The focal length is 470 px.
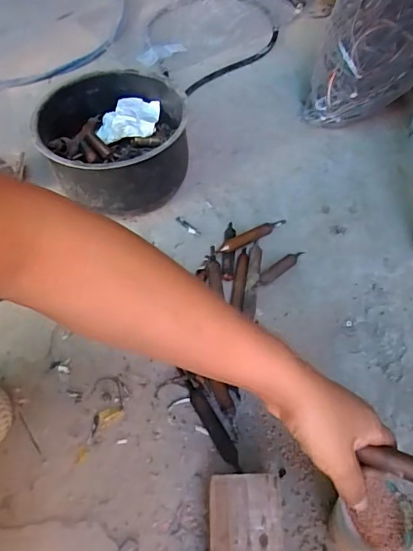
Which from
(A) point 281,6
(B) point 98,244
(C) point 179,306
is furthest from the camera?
(A) point 281,6

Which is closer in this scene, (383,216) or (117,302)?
(117,302)

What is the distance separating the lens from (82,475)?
56.8 cm

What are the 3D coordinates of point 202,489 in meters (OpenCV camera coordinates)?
(-0.004, 0.239, 0.561)

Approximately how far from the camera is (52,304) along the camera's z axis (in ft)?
0.963

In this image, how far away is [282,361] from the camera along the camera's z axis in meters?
0.349

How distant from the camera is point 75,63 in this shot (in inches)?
37.08

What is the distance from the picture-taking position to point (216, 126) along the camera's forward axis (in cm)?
86.0

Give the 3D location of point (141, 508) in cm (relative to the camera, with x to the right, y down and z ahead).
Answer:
(-7.1, 25.4, 55.1)

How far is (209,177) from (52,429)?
0.452m

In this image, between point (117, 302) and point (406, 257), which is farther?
point (406, 257)

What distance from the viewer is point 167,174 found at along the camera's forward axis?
2.259 feet

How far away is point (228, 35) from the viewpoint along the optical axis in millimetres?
1018

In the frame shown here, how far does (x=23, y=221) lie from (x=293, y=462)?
0.448 m

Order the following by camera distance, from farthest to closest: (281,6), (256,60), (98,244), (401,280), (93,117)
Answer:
(281,6) > (256,60) > (93,117) > (401,280) > (98,244)

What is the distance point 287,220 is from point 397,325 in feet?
0.746

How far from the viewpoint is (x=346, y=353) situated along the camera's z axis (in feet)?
2.121

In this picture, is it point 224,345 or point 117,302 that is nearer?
point 117,302

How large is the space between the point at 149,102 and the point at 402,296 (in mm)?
510

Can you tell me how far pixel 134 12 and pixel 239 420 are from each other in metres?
0.963

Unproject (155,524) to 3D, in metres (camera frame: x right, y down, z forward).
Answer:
(-0.054, 0.267, 0.543)

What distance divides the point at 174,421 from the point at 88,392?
116 mm

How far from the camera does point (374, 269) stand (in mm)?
698
